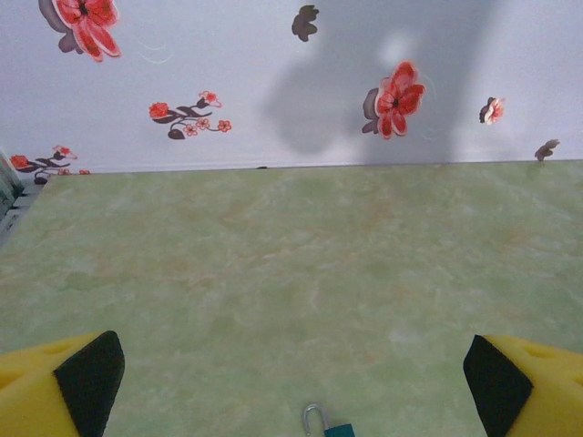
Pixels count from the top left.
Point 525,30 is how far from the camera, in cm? 47.3 centimetres
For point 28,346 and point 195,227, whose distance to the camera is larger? point 195,227
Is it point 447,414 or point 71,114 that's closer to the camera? point 447,414
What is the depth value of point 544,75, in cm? 51.8 centimetres
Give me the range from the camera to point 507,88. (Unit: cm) 52.8 centimetres
